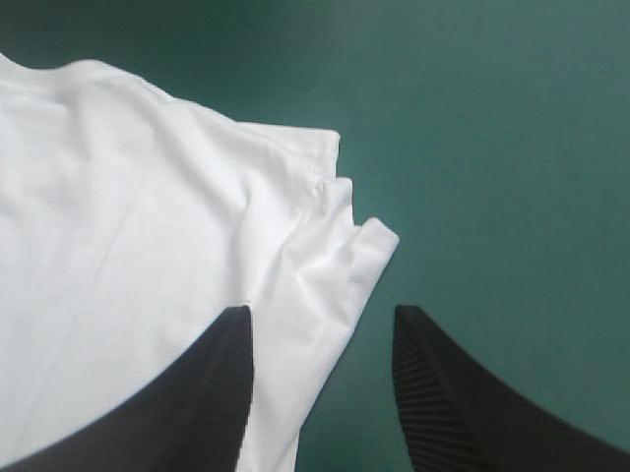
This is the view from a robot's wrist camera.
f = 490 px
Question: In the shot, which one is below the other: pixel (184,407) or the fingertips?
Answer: pixel (184,407)

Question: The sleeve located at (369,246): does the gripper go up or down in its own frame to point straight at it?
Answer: down

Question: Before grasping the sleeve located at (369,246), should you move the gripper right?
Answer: yes

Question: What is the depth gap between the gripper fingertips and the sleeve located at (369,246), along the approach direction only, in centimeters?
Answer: 20.0 cm

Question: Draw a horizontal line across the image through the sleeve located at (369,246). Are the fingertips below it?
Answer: yes

